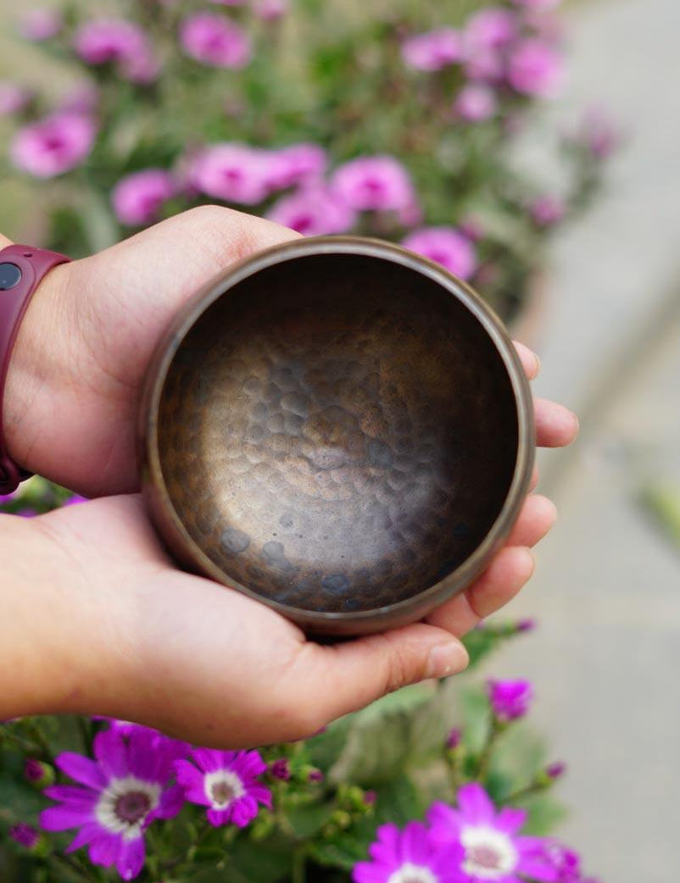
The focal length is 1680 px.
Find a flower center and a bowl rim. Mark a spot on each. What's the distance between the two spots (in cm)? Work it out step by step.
Flower center: at (127, 805), depth ≈ 54.6 cm
Bowl rim: at (248, 271), depth ≈ 56.7 cm
Difference in the image plane ≈ 18.0 cm
Depth difference = 56.7 - 54.6 = 2.1 cm
Straight-line distance = √(difference in the image plane² + depth difference²) = √(18.0² + 2.1²) = 18.1 cm
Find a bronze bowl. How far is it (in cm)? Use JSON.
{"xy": [338, 435], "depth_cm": 61.5}
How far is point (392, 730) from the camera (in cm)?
64.4
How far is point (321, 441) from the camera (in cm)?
61.5
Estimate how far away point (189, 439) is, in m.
0.59
